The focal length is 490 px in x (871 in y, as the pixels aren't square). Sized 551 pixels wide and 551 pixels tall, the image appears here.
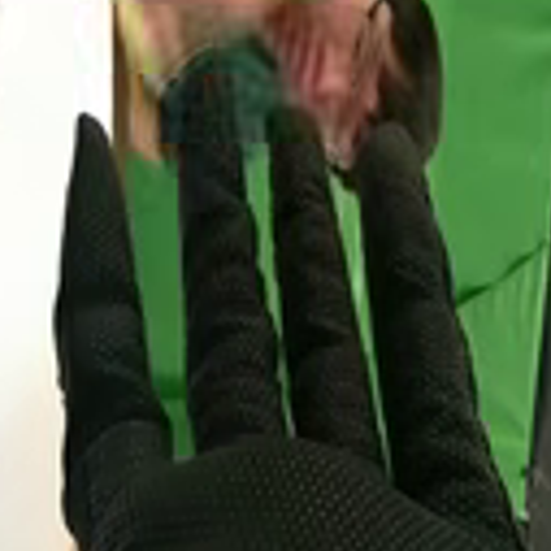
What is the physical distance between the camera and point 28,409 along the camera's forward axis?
327 mm

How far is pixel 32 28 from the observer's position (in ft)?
1.002

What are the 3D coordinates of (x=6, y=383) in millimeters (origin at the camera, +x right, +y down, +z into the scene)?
(-161, 36, 300)

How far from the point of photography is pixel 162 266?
1.283 metres

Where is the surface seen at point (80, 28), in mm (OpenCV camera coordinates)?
(-152, -109, 377)

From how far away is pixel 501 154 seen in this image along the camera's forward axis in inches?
51.96

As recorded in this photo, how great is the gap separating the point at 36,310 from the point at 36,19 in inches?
4.24

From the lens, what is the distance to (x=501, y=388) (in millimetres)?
1443

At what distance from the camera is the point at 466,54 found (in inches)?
50.72

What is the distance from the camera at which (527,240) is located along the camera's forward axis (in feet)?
4.426

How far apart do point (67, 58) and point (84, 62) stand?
0.105 feet

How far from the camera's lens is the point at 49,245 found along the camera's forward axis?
345mm

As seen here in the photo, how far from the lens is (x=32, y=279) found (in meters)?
0.324

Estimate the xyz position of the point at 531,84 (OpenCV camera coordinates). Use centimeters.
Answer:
(69.7, -29.2, 129.4)
